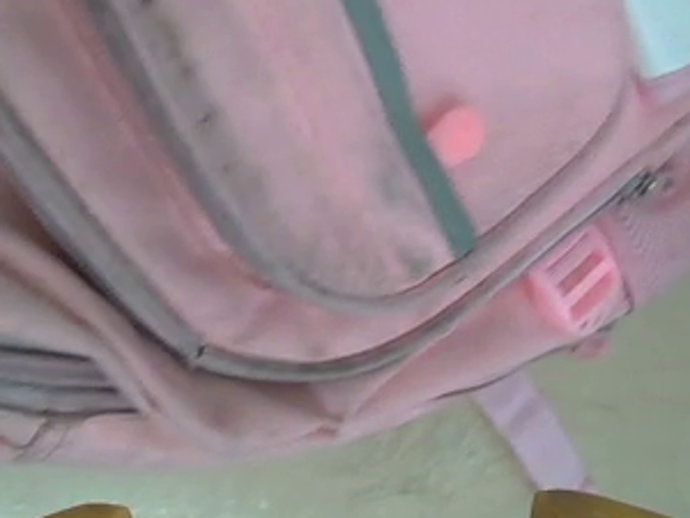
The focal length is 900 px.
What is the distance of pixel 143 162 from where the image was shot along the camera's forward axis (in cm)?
19.4

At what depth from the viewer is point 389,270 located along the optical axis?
0.233 meters

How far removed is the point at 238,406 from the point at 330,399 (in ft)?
0.109

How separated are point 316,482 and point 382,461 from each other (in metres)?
0.030

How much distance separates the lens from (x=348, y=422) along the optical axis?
0.851 ft

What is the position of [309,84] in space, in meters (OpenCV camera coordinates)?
(-0.008, -0.039, 0.201)

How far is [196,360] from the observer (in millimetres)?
215

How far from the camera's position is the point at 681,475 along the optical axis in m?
0.459

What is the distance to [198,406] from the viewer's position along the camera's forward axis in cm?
21.8

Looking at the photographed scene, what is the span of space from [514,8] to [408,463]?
0.598 feet

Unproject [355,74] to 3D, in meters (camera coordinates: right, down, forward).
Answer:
(0.002, -0.043, 0.210)

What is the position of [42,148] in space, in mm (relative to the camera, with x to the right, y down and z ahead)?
(-62, -23, 182)

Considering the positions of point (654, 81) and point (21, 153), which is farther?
point (654, 81)

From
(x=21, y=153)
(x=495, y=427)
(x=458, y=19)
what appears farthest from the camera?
(x=495, y=427)

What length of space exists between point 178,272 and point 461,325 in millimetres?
112

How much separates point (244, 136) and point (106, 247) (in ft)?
0.125

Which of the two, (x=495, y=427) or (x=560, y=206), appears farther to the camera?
(x=495, y=427)

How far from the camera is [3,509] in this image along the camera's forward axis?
26.2 cm

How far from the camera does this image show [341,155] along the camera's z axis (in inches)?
8.33

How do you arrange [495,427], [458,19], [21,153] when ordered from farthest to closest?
[495,427] → [458,19] → [21,153]

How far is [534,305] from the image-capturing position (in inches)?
12.24

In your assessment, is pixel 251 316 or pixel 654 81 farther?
pixel 654 81

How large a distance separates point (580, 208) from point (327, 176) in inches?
4.76
